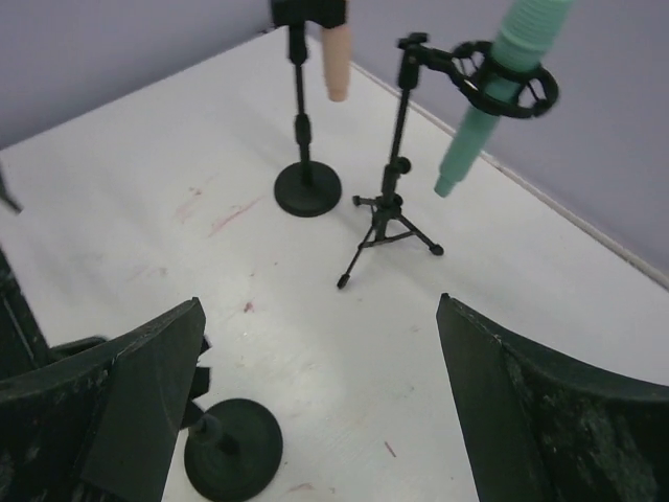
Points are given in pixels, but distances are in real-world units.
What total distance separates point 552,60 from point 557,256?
0.905 ft

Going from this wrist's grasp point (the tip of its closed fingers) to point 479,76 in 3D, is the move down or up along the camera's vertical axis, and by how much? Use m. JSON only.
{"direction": "up", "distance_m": 0.174}

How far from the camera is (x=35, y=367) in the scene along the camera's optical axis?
0.517 metres

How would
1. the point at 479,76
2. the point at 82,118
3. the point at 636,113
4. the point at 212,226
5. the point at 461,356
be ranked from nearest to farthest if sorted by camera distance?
the point at 461,356
the point at 479,76
the point at 636,113
the point at 212,226
the point at 82,118

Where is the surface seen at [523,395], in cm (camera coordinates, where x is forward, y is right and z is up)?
(8.2, 3.8, -2.9)

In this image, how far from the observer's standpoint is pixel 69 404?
7.4cm

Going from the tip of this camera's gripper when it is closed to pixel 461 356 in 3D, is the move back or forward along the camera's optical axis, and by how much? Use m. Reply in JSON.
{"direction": "back", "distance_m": 0.028}

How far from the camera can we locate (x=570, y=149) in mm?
607

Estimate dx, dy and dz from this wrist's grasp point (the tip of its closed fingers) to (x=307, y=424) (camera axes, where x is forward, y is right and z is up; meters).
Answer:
(0.335, -0.029, -0.182)

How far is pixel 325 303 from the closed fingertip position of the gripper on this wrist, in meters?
0.420

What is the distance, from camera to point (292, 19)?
0.421m

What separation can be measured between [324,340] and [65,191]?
501 millimetres

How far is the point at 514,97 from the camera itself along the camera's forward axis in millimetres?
356

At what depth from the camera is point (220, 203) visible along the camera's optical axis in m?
0.658

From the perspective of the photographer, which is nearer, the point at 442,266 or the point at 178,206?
the point at 442,266

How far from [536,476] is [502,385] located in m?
0.020

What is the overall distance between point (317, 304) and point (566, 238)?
394 mm

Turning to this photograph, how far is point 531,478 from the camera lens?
7.9 centimetres

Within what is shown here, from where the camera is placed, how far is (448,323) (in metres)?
0.135

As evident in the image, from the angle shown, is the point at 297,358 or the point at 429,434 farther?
the point at 297,358

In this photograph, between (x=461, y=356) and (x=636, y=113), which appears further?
(x=636, y=113)

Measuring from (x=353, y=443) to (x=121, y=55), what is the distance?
2.693ft

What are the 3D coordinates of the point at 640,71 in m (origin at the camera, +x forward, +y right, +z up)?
(0.482, 0.360, 0.216)

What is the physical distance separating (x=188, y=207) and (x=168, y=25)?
0.435 meters

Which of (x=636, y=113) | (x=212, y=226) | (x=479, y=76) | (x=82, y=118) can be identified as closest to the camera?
(x=479, y=76)

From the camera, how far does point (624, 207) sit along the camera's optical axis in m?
0.592

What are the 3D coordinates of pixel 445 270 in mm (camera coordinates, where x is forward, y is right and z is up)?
(594, 157, -25)
